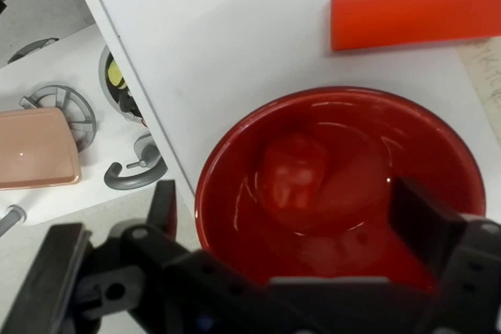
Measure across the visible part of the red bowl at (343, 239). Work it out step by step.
Physical size ≈ 15.0 cm
Edges: (198, 180), (484, 193)
Size in pixels = √((484 - 198)² + (193 - 180)²) = 286 px
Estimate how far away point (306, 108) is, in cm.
22.0
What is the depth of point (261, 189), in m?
0.265
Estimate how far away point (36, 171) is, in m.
0.732
